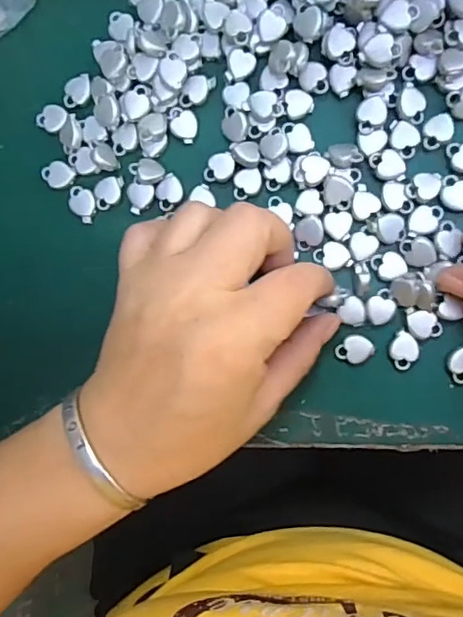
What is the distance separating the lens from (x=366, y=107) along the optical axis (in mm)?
239

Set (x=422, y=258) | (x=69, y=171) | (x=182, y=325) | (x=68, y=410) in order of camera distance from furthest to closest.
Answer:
(x=69, y=171)
(x=422, y=258)
(x=68, y=410)
(x=182, y=325)

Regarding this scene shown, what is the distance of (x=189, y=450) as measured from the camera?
8.04 inches

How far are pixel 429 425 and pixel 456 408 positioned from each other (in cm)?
1.5

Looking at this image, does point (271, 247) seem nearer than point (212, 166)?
Yes

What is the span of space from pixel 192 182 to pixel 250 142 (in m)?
0.03

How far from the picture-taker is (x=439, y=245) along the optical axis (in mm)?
239

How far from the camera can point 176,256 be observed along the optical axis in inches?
8.13

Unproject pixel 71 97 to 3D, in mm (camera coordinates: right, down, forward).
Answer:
(-79, -103, 263)

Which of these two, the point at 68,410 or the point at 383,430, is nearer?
the point at 68,410

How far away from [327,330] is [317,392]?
3.4 cm

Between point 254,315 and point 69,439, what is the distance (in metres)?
0.09

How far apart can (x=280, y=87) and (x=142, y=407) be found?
0.16 meters

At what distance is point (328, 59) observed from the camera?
245mm

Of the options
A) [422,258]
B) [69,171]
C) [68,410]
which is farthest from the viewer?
[69,171]

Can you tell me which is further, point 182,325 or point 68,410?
point 68,410

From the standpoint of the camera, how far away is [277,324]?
0.651 ft

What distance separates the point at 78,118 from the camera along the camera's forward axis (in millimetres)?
262

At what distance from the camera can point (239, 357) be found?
7.54 inches

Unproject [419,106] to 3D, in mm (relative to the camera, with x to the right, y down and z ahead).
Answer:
(84, -90, 241)

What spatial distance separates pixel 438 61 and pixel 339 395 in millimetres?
156

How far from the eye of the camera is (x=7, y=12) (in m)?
0.27

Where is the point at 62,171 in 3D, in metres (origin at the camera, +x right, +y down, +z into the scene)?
(-0.084, -0.068, 0.265)
